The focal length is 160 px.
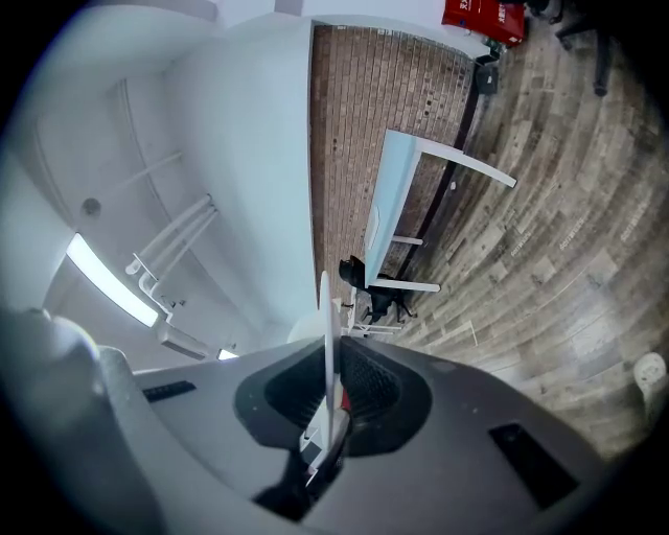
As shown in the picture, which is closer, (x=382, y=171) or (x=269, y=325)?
(x=382, y=171)

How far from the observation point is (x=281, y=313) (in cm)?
412.7

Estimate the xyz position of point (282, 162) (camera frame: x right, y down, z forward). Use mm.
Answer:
(-531, -984, 1356)

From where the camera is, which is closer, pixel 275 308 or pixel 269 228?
pixel 269 228

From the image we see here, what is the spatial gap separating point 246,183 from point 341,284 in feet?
7.354

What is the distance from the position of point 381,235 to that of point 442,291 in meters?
0.929

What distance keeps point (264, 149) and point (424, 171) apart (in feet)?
5.260

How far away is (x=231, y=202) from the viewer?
1729mm

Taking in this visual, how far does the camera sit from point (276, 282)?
2.953m

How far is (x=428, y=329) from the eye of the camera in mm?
1512

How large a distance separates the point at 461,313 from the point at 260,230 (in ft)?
8.012

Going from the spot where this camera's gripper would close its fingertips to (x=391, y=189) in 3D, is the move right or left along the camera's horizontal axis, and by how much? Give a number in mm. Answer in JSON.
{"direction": "right", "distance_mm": 346}

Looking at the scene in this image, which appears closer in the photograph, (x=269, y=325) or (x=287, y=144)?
(x=287, y=144)

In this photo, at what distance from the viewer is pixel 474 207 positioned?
1.025m

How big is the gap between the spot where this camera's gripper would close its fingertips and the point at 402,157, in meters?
0.922

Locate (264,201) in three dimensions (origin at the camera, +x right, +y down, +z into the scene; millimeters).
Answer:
(-844, -724, 1694)

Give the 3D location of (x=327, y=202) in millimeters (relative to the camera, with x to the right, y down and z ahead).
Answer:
(-108, -710, 1780)

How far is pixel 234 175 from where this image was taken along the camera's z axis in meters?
1.465

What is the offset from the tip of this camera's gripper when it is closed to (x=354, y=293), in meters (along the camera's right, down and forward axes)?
(0.288, 0.424, 2.342)

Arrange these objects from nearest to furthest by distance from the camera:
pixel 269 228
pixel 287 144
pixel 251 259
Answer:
pixel 287 144 → pixel 269 228 → pixel 251 259

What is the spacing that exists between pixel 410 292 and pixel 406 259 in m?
0.491

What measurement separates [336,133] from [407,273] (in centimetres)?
208.6

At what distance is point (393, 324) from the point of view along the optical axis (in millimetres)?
2465

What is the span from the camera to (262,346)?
13.061ft

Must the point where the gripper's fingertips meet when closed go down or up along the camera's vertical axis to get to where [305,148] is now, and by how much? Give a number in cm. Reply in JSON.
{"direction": "up", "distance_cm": 109.4}

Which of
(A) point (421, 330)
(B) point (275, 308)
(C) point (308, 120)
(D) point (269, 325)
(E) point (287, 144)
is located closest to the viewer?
(C) point (308, 120)

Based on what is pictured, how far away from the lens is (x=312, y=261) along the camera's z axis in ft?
7.812
